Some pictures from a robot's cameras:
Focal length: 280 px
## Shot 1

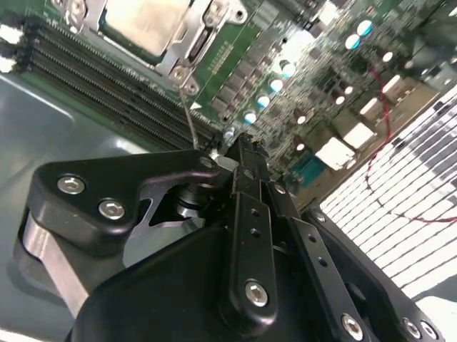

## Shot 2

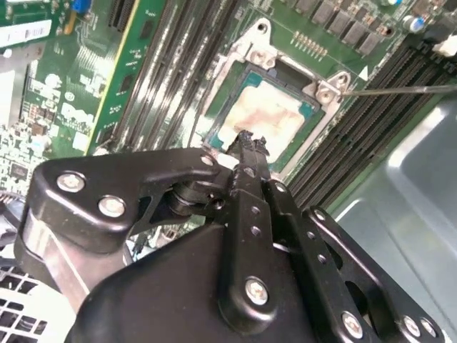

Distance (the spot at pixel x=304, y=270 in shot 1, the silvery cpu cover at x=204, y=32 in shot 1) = 0.151 m
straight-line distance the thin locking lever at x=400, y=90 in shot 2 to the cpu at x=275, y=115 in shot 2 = 0.065 m
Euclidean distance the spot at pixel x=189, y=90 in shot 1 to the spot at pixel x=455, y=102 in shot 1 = 0.187 m
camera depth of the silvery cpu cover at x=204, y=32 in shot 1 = 0.173 m
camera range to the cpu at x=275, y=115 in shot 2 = 0.169 m
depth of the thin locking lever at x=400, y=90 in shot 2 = 0.131 m
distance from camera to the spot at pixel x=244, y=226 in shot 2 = 0.081 m
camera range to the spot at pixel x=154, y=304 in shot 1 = 0.057 m
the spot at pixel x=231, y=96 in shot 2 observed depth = 0.167 m
